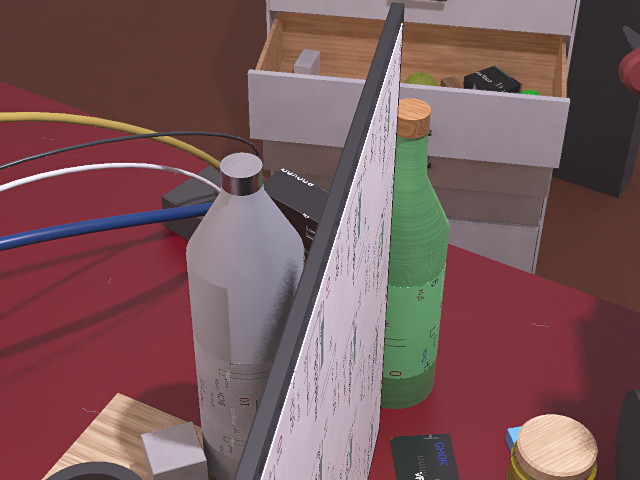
**Question:** hey which is further back, point column 237, row 157 or point column 182, row 435
**Answer:** point column 182, row 435

**Question:** In this image, which is closer: point column 523, row 439 or point column 364, row 346?
**Answer:** point column 364, row 346

**Question:** Looking at this photo, would you say point column 194, row 154 is nearer to the camera than the bottle at column 413, row 266? Reply YES or NO.
**Answer:** NO

**Question:** Could you estimate how far the block at column 174, row 454 is from the camera, in centimetres? Number only.
**Answer:** 97

**Question:** Can you estimate how far the bottle at column 413, row 266 is from point column 237, row 157, in centimetres? Number only.
**Answer:** 20

